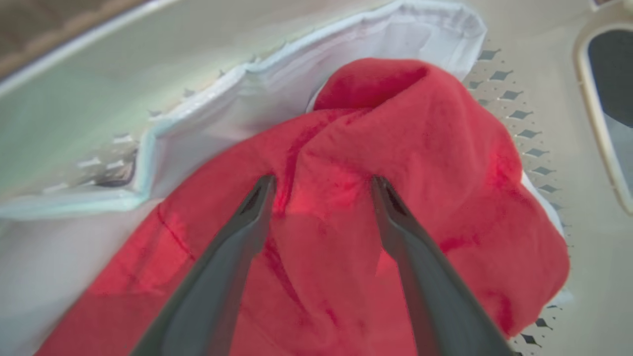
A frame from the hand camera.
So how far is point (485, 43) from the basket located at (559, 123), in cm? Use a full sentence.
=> The vector from point (485, 43) to the basket located at (559, 123) has a length of 5.7 cm.
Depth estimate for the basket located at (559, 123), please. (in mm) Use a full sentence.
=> The distance from the camera to the basket located at (559, 123) is 120 mm.
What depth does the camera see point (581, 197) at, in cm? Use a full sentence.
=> Looking through the camera, point (581, 197) is about 12.8 cm away.
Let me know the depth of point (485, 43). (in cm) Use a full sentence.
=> In camera coordinates, point (485, 43) has a depth of 12.1 cm.
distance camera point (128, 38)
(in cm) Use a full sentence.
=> The camera sees point (128, 38) at a depth of 6.7 cm.
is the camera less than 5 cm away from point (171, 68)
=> No.
